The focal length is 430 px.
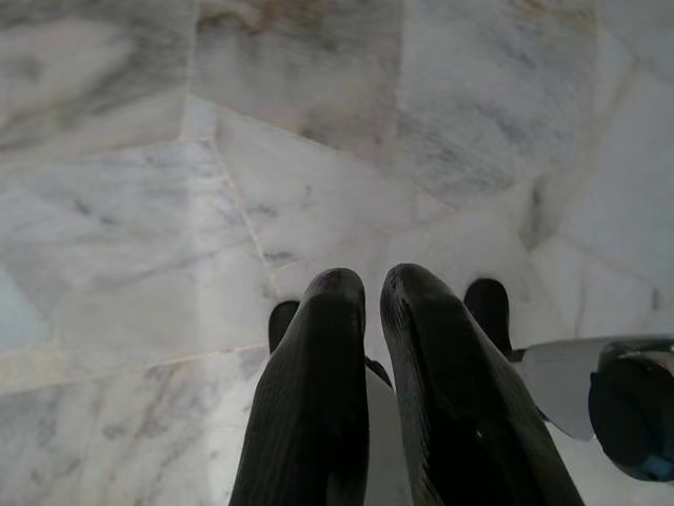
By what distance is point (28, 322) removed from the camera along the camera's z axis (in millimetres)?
614

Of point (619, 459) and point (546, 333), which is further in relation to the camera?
point (546, 333)

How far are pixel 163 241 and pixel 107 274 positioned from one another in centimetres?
9.4

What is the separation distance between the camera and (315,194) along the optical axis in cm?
64.6

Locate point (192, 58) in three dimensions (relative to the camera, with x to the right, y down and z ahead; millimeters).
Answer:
(-221, -294, 626)

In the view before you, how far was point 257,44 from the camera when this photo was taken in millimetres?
635

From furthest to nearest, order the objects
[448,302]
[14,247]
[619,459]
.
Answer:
[14,247] → [619,459] → [448,302]

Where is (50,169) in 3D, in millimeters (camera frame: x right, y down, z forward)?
(-422, -127, 611)

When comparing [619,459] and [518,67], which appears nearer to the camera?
[619,459]

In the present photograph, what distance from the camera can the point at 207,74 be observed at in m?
0.629

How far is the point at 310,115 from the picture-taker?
644 mm

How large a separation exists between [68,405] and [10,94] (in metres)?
0.457

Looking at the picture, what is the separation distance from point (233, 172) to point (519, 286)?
0.479 meters

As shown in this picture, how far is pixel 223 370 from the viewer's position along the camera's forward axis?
638mm

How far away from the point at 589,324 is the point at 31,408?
864 mm

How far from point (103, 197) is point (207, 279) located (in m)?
0.193

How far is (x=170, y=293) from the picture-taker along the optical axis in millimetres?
629

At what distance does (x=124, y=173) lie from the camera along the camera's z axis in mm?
621

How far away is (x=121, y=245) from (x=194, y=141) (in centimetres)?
18.5

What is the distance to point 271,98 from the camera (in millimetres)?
638

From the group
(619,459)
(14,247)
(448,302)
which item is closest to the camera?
(448,302)

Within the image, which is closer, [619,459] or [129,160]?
[619,459]

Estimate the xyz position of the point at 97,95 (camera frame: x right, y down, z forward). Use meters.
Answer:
(-0.355, -0.235, 0.614)
